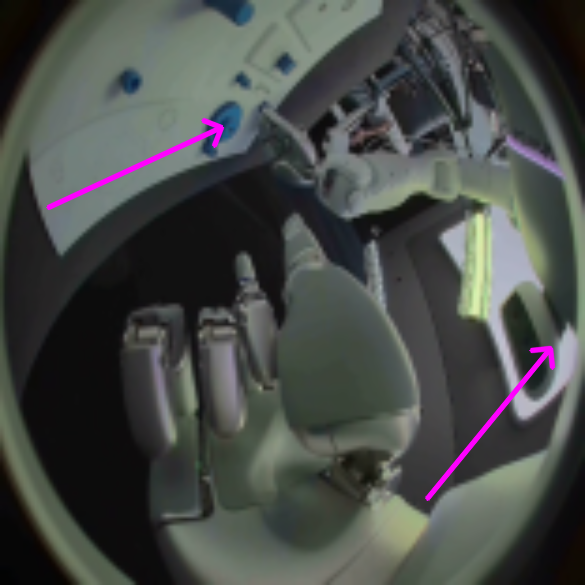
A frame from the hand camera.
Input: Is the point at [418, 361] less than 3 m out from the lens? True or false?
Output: true
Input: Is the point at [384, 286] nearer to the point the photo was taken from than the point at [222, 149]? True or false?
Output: false
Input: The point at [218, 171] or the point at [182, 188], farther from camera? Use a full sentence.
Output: Of the point at [218, 171] and the point at [182, 188], the one farther from the camera is the point at [218, 171].
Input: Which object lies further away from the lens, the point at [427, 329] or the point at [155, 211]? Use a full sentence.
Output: Between the point at [427, 329] and the point at [155, 211], the more distant from the lens is the point at [427, 329].
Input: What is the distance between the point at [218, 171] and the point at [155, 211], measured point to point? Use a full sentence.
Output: The actual distance between the point at [218, 171] and the point at [155, 211] is close to 0.170 m.
